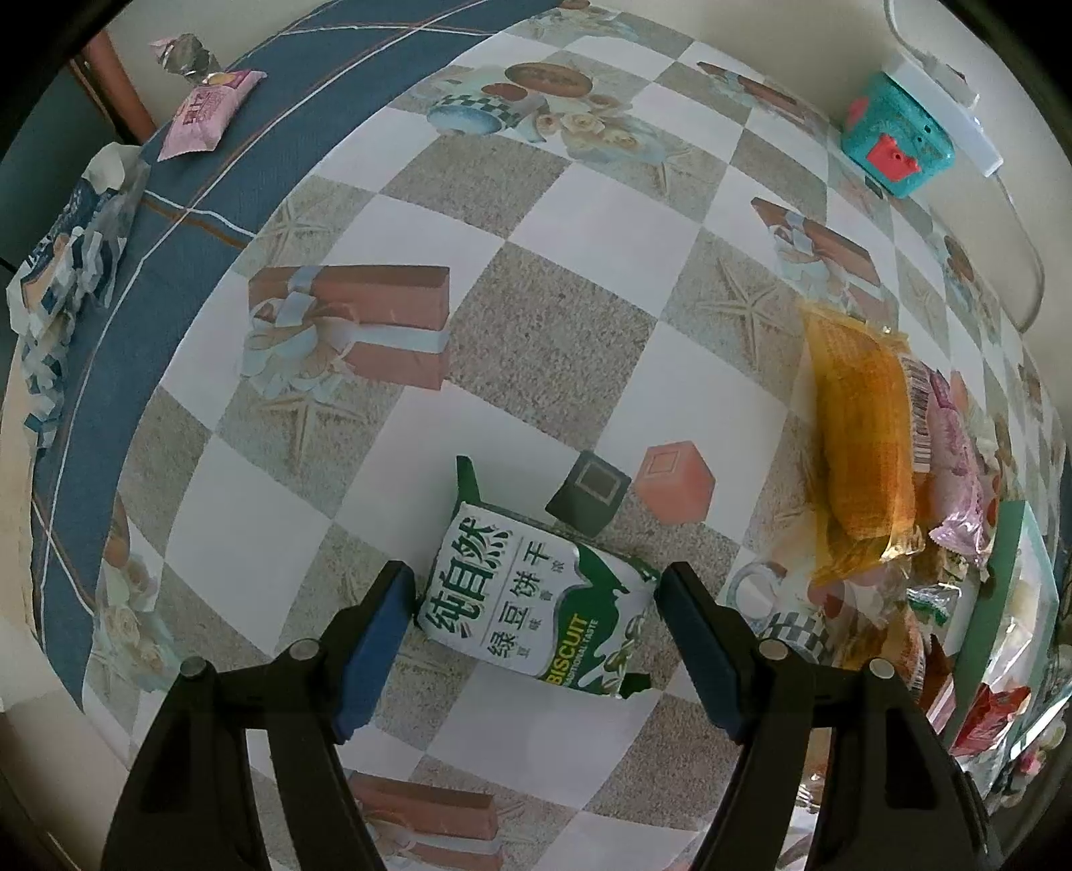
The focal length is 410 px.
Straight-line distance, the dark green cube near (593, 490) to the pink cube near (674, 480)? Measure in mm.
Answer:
About 30 mm.
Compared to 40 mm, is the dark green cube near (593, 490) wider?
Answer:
No.
